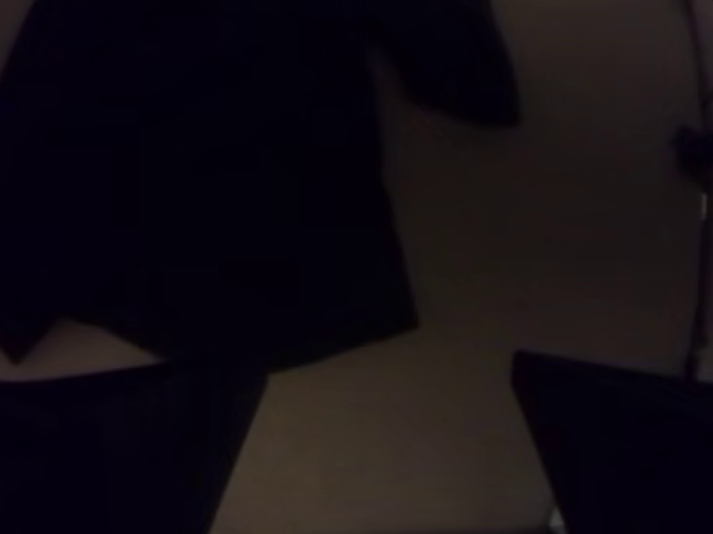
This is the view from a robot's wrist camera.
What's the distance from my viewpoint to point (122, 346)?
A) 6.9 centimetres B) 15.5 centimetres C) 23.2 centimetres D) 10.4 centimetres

C) 23.2 centimetres

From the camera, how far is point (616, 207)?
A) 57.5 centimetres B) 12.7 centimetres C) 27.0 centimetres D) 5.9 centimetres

C) 27.0 centimetres

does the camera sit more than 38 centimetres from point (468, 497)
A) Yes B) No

B) No

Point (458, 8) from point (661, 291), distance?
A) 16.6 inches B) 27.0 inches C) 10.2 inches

C) 10.2 inches

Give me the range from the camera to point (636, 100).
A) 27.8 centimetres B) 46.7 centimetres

A) 27.8 centimetres

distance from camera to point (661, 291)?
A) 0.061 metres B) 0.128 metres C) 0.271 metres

C) 0.271 metres

